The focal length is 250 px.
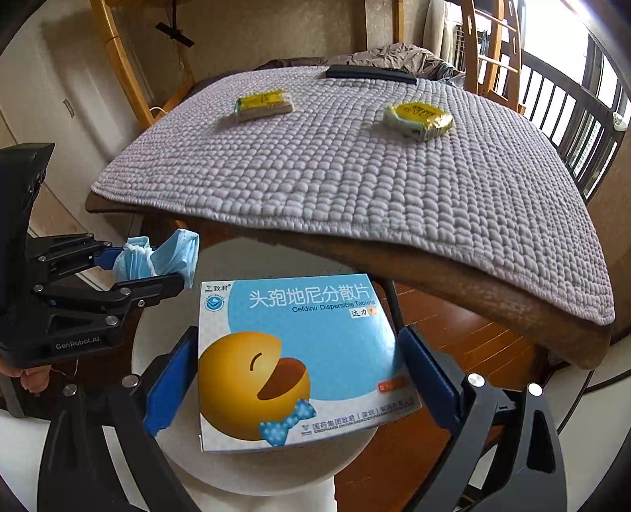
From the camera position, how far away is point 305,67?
410 millimetres

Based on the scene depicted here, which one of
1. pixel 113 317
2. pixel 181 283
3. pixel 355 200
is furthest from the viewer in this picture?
pixel 355 200

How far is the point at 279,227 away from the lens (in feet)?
0.560

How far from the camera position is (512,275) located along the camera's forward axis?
0.440ft

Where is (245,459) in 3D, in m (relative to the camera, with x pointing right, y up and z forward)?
(-0.068, -0.204, 0.176)

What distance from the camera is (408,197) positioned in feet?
0.578

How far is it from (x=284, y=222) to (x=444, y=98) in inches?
13.86

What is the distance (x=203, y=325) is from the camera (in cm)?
9.5

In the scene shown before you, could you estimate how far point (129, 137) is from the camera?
4.232 ft

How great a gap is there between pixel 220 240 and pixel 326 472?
0.268m

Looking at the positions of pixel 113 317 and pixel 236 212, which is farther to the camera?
pixel 236 212

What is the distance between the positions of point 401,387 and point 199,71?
104.37 inches

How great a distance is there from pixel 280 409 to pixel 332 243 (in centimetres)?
11.2

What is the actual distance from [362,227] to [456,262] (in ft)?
0.230

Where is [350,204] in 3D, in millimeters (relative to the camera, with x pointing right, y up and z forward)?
(26, 38, 176)

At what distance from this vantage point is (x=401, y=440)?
2.352ft

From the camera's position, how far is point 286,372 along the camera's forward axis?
0.289 feet

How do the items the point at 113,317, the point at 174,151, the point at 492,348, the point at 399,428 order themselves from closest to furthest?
the point at 113,317 < the point at 174,151 < the point at 399,428 < the point at 492,348

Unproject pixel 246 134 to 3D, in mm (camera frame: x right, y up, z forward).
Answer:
(-78, 142, 252)

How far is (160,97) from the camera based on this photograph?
5.542ft

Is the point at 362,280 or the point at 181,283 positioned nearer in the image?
the point at 362,280

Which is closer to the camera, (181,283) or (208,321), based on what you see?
(208,321)

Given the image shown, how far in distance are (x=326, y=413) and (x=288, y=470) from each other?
16.7 cm
